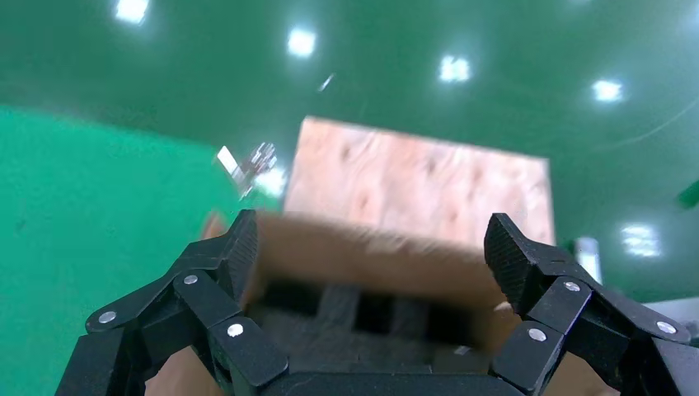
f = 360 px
Q: Can you tell how far the spot at pixel (x=490, y=55) is from the camera?
A) 36.9 centimeters B) 95.8 centimeters C) 59.4 centimeters
A: C
Q: How far is the spot at pixel (x=141, y=58) from me, looking through this camera?
A) 211.6 centimeters B) 55.1 centimeters C) 86.3 centimeters D) 135.1 centimeters
A: B
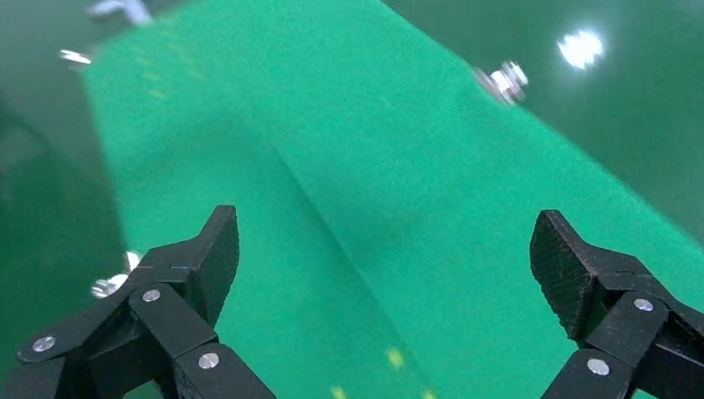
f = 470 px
Q: Can you tell how far the spot at pixel (x=467, y=214) is from the camera?
A) 112.1 centimeters B) 60.4 centimeters
A: B
Q: How far is the spot at pixel (x=536, y=173) from me, looking through this camera?
A) 60.8 centimeters B) 132.7 centimeters
A: A
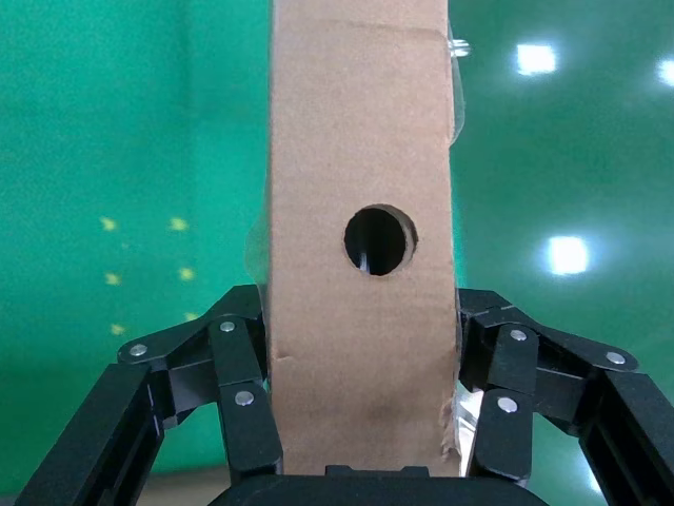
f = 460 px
Q: Can you tell how far the spot at pixel (x=573, y=317) is from the camera?
A) 42.2 centimeters B) 63.6 centimeters
A: B
Q: How far is the spot at pixel (x=507, y=217) from me, looking through this camera?
A) 25.3 centimeters B) 64.3 centimeters C) 40.4 centimeters D) 15.9 centimeters
A: B
